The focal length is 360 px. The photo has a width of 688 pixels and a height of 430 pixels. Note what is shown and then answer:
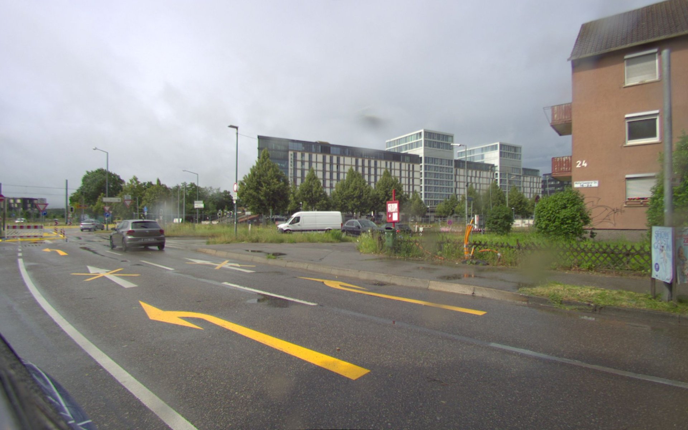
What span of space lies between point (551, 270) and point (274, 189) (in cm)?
5929

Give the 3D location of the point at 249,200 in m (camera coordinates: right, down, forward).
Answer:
(-16.24, -2.34, 65.38)

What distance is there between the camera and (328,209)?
7660 centimetres

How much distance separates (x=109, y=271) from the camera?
10.6m

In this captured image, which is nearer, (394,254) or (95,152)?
(394,254)

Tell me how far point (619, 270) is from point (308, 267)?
7881mm

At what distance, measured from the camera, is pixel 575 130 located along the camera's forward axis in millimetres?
18127

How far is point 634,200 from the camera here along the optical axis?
16.6 m

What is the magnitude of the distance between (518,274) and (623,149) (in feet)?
38.4

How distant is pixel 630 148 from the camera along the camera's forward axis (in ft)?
54.8

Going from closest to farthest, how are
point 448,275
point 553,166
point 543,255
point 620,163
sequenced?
point 543,255
point 448,275
point 620,163
point 553,166

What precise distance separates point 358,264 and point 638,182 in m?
14.8

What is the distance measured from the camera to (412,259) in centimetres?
1230

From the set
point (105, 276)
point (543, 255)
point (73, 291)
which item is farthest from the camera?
point (543, 255)

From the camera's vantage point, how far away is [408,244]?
12580mm

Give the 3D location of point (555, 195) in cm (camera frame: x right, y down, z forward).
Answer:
(981, -81, 1620)

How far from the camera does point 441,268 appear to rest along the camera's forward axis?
1175cm

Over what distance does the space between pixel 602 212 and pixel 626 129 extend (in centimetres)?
391

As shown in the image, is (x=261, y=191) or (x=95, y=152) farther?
(x=261, y=191)

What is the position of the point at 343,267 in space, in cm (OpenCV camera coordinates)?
(14, 146, 1000)

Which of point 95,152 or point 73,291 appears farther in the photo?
point 95,152

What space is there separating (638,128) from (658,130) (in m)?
4.43

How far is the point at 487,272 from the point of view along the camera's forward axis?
1067 cm
